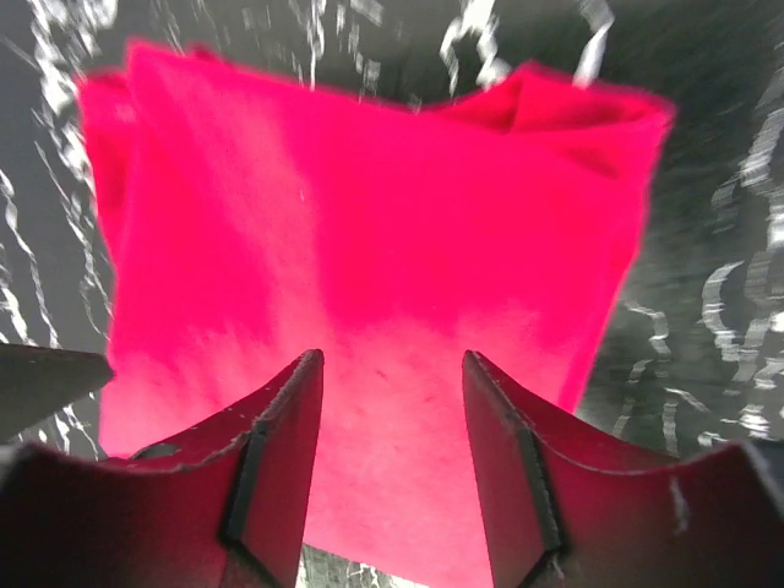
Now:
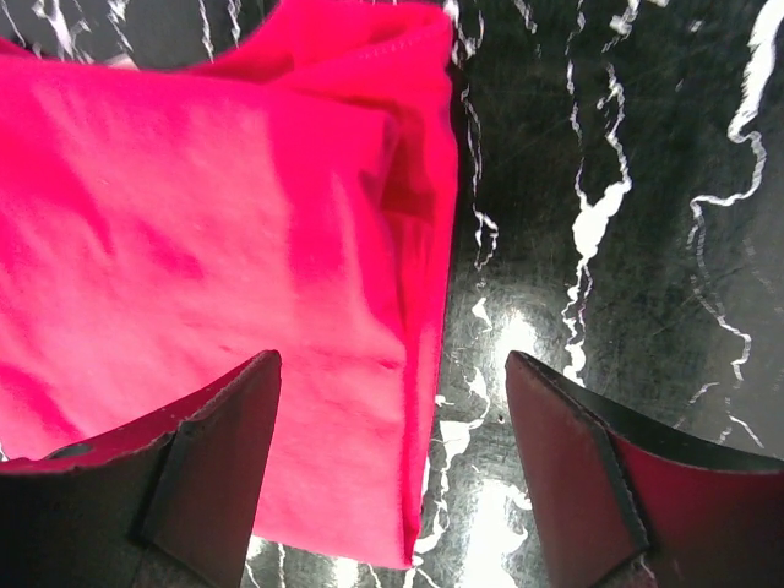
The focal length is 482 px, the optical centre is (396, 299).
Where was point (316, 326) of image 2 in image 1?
hidden
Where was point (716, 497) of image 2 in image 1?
on the gripper
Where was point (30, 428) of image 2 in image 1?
hidden
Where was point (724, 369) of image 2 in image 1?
[647, 346]
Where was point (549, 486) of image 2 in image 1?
on the gripper
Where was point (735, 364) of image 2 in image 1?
[654, 340]
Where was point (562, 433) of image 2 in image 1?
on the gripper
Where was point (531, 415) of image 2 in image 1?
on the gripper
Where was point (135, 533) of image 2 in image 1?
on the gripper
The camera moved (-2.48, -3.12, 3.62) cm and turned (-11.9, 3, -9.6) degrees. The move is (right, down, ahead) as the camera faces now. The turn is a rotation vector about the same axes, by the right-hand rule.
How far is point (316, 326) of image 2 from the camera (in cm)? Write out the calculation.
Same point in image 1: hidden, so can't triangulate
Depth by eye: about 18.2 cm
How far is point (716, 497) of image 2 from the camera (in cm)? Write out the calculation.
Same point in image 1: it moves with the camera, so can't triangulate
Depth by eye: about 5.2 cm
